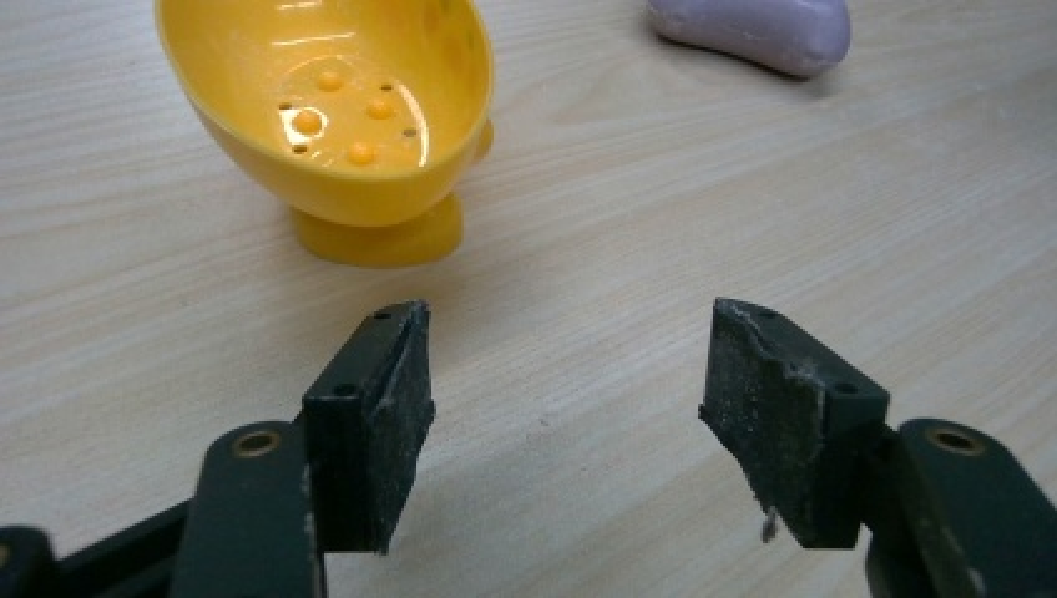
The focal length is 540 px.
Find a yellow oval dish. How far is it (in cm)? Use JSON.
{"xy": [340, 85], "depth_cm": 16.9}
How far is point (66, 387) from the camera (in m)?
0.128
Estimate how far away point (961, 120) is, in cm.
25.9
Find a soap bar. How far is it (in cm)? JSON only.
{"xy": [786, 33], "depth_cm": 24.0}
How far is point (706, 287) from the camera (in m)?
0.174
